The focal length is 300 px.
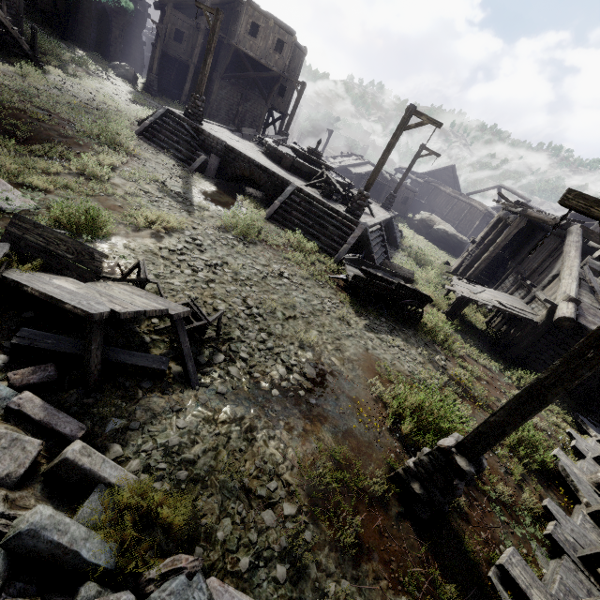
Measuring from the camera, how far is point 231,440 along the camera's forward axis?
4285mm

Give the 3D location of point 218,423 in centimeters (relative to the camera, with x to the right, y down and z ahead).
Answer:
(-119, 181, 441)

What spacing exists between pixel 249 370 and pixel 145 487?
2.47 m

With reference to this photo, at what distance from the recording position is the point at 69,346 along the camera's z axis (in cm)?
408

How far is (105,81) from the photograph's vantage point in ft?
67.9

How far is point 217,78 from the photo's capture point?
2708 centimetres

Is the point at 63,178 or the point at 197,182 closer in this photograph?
the point at 63,178

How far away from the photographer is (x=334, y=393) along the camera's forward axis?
6035mm

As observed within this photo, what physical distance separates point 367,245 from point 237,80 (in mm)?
24683

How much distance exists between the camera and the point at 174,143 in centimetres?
1459

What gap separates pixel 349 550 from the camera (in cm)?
375

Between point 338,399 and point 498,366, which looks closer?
point 338,399

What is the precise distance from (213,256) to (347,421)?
18.1ft

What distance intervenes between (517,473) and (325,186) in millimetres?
12708

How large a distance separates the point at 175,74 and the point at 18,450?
121 feet

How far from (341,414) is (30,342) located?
193 inches

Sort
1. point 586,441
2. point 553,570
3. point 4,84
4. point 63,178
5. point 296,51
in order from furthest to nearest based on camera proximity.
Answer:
1. point 296,51
2. point 4,84
3. point 586,441
4. point 63,178
5. point 553,570

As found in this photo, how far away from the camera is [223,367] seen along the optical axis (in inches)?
209

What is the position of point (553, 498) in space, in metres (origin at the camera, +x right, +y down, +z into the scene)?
(5.44, 4.25, 6.43)

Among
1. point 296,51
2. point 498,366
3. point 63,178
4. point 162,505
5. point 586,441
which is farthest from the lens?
point 296,51

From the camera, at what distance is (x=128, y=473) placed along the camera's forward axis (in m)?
3.33

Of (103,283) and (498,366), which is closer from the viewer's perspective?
(103,283)

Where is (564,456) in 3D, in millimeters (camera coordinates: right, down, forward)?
(6418, 3782, 7270)
